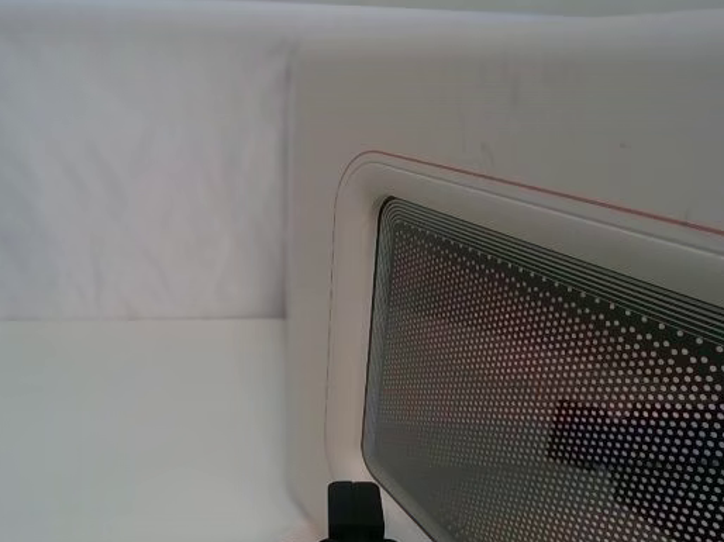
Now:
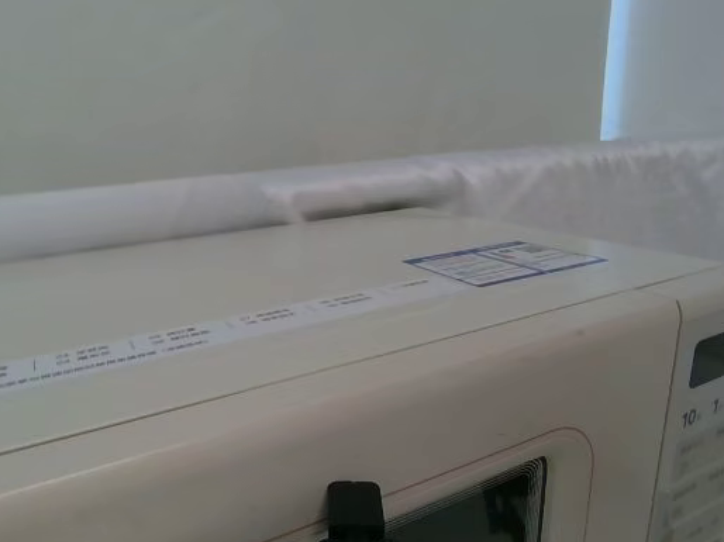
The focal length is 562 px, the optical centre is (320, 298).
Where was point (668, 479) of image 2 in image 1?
out of view
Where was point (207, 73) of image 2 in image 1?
out of view
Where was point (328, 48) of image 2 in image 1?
out of view
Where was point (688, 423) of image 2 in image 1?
out of view
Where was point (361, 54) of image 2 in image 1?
out of view
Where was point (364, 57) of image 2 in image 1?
out of view
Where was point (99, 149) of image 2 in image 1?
out of view
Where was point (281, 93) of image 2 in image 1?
out of view
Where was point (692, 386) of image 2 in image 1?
out of view
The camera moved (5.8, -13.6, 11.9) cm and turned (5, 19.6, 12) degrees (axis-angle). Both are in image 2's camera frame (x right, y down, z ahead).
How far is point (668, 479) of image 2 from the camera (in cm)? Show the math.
In image 1: out of view, so can't triangulate
Depth by eye ≈ 26.9 cm
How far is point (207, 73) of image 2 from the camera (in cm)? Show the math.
In image 1: out of view, so can't triangulate
Depth by eye ≈ 52.3 cm
